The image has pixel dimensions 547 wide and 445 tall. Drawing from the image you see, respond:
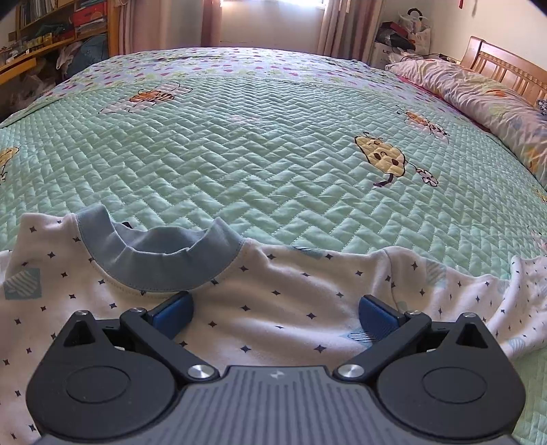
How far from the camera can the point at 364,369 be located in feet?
0.204

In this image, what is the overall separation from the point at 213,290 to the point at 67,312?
9.7 cm

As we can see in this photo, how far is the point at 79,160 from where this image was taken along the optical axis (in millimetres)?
223

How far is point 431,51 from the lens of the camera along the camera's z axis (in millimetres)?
1437

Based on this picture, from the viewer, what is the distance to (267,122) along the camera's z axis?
1.036ft

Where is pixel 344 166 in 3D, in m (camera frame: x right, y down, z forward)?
(0.073, -0.075, 0.262)

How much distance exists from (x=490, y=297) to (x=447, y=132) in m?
0.497

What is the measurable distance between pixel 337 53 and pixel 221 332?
230.9 cm

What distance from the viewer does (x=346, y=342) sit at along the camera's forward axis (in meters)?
0.126

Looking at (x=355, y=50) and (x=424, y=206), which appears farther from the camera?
(x=355, y=50)

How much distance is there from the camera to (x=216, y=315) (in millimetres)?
130

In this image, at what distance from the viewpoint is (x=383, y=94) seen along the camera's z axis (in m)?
0.612

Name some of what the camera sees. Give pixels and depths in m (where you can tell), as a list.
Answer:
- green quilted bedspread [256, 154]: 0.256 m
- wooden headboard [505, 65]
- blue-grey collar [164, 259]: 0.132 m
- rumpled floral quilt [485, 96]
- white shirt [273, 294]: 0.143 m

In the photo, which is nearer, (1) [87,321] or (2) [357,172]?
(1) [87,321]

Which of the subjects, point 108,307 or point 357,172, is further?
point 357,172

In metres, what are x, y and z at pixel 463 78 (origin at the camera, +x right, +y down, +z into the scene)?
(0.874, -0.742, 0.778)

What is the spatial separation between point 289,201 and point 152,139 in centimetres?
18.4

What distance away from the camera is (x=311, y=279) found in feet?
0.496
